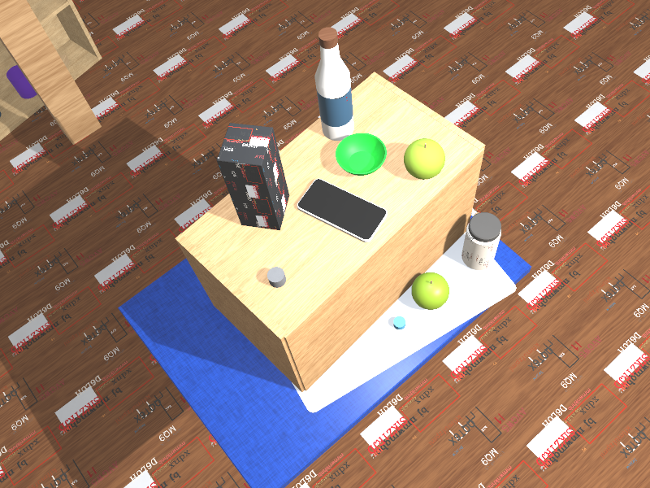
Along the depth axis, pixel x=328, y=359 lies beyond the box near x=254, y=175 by 27.3 cm.
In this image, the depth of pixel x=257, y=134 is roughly 100.0 cm.
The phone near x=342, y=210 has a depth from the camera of 113.6 cm.
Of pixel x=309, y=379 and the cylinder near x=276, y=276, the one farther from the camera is pixel x=309, y=379.
